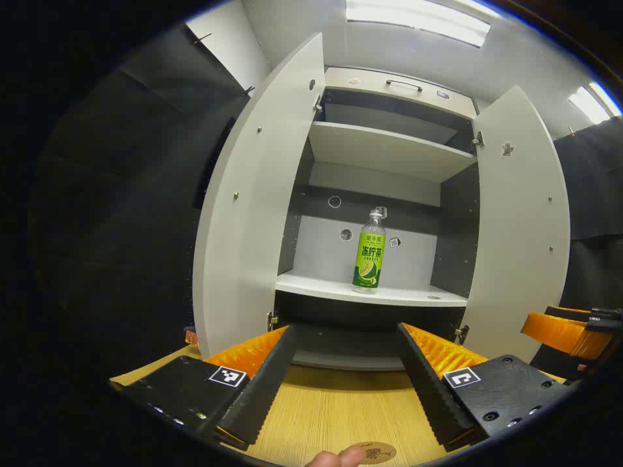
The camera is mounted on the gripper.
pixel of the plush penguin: no plush penguin in this image
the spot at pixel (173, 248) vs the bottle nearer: the bottle
